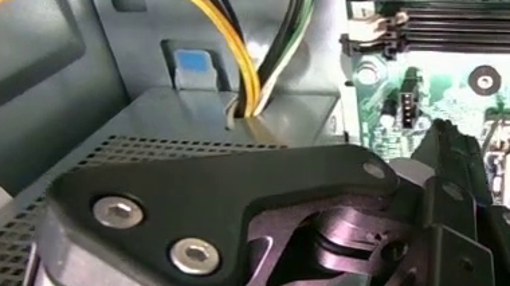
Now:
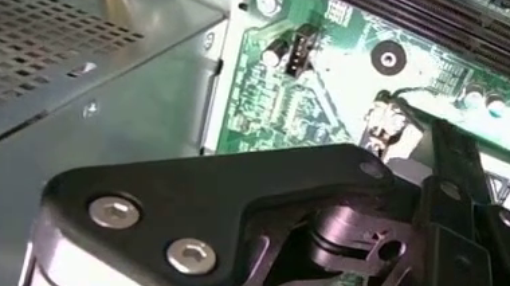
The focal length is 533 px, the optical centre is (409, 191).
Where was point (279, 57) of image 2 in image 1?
[394, 116]
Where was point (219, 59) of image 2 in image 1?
[344, 132]
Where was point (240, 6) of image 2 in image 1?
[346, 84]
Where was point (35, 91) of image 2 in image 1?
hidden
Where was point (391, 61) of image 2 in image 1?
[487, 82]
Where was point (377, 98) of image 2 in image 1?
[487, 117]
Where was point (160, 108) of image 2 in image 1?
hidden
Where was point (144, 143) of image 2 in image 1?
hidden
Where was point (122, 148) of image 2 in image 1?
hidden
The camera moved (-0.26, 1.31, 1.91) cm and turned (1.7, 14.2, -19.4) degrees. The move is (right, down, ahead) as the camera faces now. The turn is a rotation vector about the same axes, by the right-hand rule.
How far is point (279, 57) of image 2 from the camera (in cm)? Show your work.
Match in image 1: (394, 116)
Lens distortion: small
Without the rotation = (394, 116) rotated by (-1.7, -14.2, 19.4) degrees = (285, 106)
Parallax in y = 106 − 57 = 49 px
Pixels from centre = 106 − 191 = -85 px
Depth = (focal length × move down − pixels from centre × move ahead) ÷ parallax = (533 × 1.31 − (-85) × 1.91) ÷ 49 = (698.23 − (-162.35)) ÷ 49 = 860.58 ÷ 49 = 17.6 cm
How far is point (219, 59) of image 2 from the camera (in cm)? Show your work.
Match in image 1: (344, 132)
Lens distortion: small
Without the rotation = (344, 132) rotated by (-1.7, -14.2, 19.4) degrees = (229, 103)
Parallax in y = 103 − 59 = 44 px
Pixels from centre = 103 − 191 = -88 px
Depth = (focal length × move down − pixels from centre × move ahead) ÷ parallax = (533 × 1.31 − (-88) × 1.91) ÷ 44 = (698.23 − (-168.08)) ÷ 44 = 866.31 ÷ 44 = 19.7 cm
